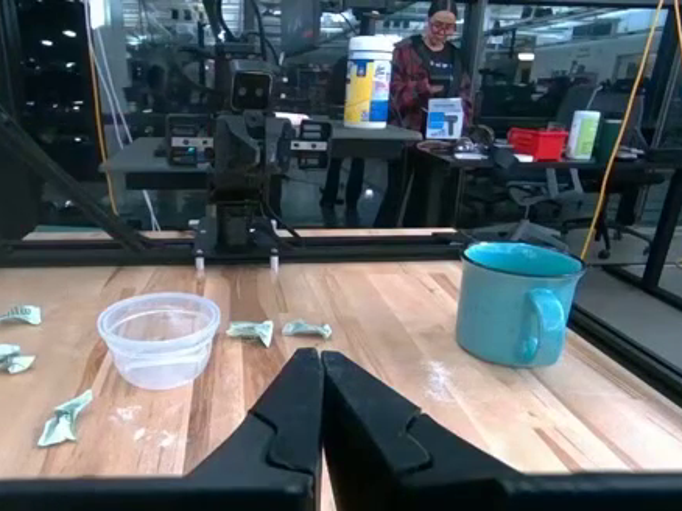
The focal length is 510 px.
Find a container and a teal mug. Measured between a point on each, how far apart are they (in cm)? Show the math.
Container: at (156, 327), depth ≈ 50.2 cm
Teal mug: at (513, 293), depth ≈ 44.7 cm
Gap in the image plane ≈ 33.0 cm
Depth gap = 50.2 − 44.7 = 5.5 cm
Total distance = √(gap in the image plane² + depth gap²) = √(33.0² + 5.5²) = 33.5 cm
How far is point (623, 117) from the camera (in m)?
2.426
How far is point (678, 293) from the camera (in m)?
2.796
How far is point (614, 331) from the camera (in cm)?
51.5
